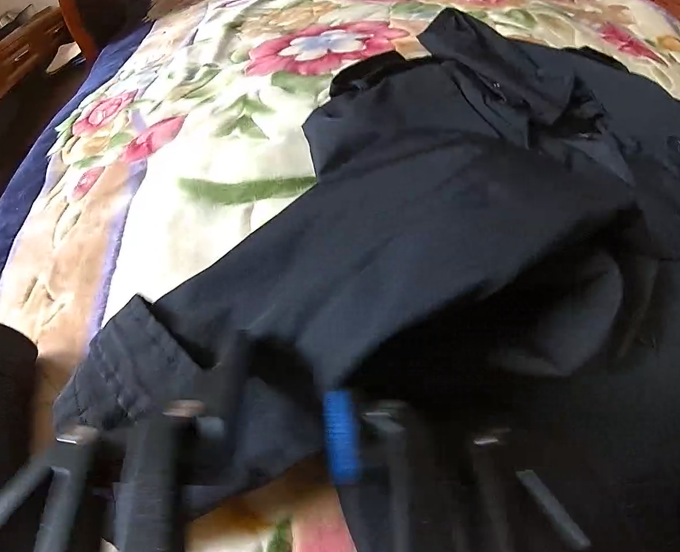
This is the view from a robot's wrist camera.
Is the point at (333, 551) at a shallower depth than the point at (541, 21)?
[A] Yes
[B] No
[A] Yes
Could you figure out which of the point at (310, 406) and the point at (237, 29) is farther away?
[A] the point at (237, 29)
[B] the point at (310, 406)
[A] the point at (237, 29)
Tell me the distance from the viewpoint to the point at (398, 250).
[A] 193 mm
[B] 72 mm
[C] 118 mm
[C] 118 mm
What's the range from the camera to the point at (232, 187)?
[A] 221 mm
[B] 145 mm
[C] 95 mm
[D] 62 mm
[A] 221 mm
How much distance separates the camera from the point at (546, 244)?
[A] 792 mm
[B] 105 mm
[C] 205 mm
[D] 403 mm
[B] 105 mm
